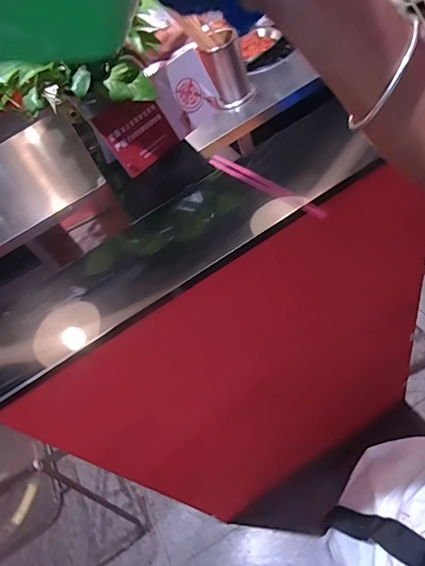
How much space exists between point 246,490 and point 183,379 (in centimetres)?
41.4

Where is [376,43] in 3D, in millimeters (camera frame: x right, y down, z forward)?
(91, -134, 224)

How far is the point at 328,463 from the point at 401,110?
132.1 cm

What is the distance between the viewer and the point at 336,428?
52.70 inches

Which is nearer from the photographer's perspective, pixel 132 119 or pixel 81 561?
pixel 132 119

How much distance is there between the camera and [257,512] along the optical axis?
127.1 centimetres

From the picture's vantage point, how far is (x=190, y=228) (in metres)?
0.78

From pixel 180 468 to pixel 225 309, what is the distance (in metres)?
0.55

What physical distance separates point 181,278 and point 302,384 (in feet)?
1.99

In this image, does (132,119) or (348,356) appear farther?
(348,356)

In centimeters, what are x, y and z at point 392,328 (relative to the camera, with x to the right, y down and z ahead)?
(55.1, 14.1, 123.1)

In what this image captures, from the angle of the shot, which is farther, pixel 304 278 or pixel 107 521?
pixel 107 521

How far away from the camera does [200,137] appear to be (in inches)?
54.89

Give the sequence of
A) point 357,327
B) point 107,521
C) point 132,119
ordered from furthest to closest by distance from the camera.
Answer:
point 107,521 > point 357,327 > point 132,119

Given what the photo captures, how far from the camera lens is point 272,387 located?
1.39 meters

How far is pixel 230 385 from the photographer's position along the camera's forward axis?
1.40m

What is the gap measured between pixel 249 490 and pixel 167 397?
1.334 feet

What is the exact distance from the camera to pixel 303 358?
1361 millimetres

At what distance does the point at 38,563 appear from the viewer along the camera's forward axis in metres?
1.43

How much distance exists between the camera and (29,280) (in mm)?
1484

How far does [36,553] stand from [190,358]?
0.91 meters

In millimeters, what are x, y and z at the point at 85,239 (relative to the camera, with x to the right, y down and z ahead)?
(-732, -254, 2318)

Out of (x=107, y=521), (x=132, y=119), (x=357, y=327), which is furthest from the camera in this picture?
(x=107, y=521)
